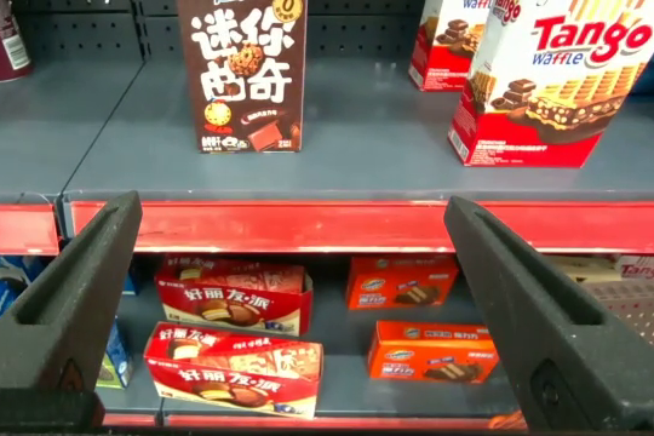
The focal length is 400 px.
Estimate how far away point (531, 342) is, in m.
0.084
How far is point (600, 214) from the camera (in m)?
0.293
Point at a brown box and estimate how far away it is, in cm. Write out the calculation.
Position in the image: (241, 35)
Edges: (188, 76), (303, 76)
Apparent size = 303 - 188 = 115 px
Real size ≈ 8.3 cm
Distance from the camera = focal length · real size / apparent size = 400 · 8.3 / 115 = 28.9 cm
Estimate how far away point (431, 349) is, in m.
0.539
